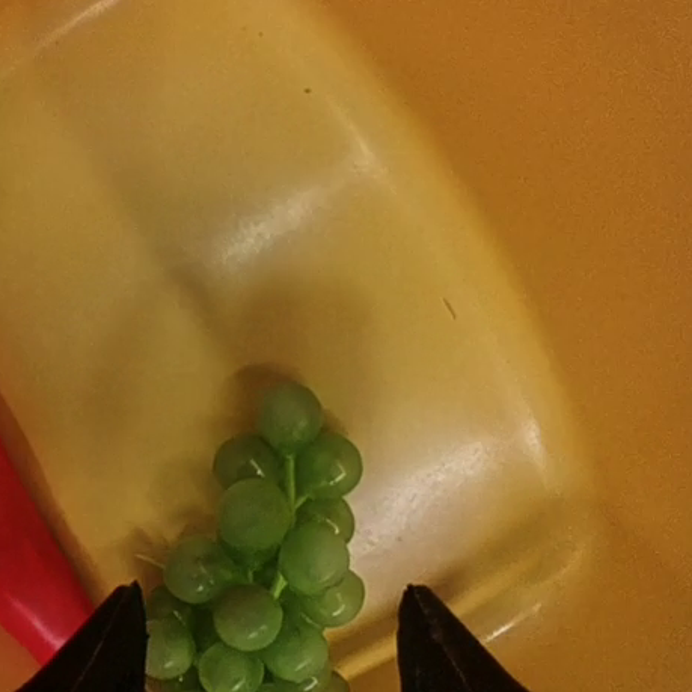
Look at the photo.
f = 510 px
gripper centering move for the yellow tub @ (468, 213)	right: 5.5 cm and up: 6.4 cm
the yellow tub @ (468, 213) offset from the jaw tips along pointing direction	7.6 cm
